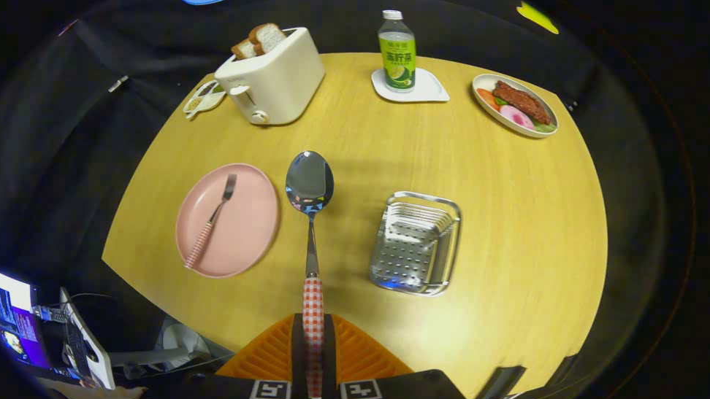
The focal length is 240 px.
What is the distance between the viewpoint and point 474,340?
0.730 feet

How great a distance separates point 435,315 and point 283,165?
342 millimetres

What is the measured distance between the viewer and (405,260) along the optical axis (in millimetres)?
276

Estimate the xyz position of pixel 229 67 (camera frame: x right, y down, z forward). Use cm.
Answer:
(-19.4, -26.7, 30.5)

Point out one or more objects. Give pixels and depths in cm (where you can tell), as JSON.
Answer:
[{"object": "bottle", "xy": [397, 44]}, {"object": "wire cutlery holder", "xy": [415, 243]}, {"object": "spoon", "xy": [309, 192], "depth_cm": 19.4}, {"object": "toaster", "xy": [274, 76], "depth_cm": 31.9}, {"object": "pink plate", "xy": [242, 241], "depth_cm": 32.2}, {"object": "fork", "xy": [210, 222], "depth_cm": 33.3}]

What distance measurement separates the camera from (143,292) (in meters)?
0.305

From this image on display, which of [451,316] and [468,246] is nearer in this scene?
[451,316]

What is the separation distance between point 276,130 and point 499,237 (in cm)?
43.0

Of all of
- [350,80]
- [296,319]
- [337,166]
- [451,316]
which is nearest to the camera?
[296,319]

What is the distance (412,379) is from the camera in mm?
59

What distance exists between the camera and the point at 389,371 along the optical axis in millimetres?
71

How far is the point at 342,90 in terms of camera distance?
46.6cm

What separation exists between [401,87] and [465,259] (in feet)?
1.185

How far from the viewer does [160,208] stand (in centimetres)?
38.3

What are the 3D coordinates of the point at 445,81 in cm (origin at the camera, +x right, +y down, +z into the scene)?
(21.5, -30.9, 45.1)

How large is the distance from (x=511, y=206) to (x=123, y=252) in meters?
0.781

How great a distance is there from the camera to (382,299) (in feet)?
0.875

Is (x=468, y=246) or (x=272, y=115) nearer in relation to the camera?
(x=468, y=246)
